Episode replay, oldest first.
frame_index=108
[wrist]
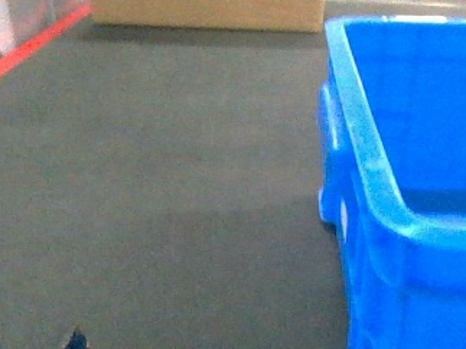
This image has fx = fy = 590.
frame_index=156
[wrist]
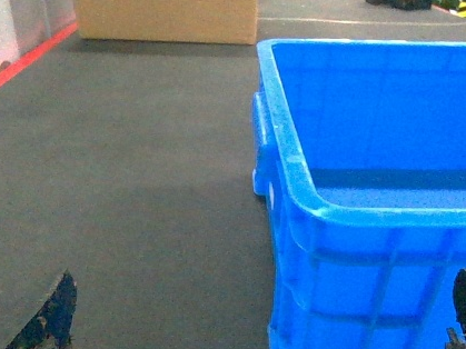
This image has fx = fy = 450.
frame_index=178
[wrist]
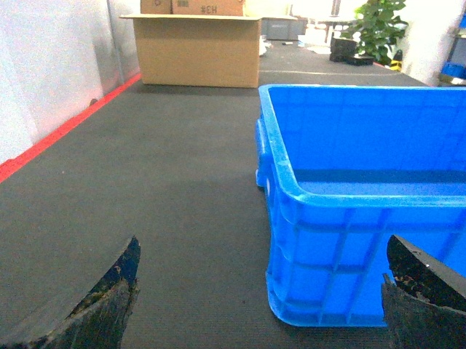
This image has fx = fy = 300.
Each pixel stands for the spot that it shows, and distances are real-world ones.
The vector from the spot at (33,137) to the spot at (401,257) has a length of 820 millimeters.
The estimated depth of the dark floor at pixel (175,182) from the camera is 541 millimeters.
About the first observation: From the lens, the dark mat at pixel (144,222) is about 532 millimeters away.
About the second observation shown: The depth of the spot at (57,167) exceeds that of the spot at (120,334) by 233 millimeters.
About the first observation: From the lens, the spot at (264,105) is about 801 millimeters away.
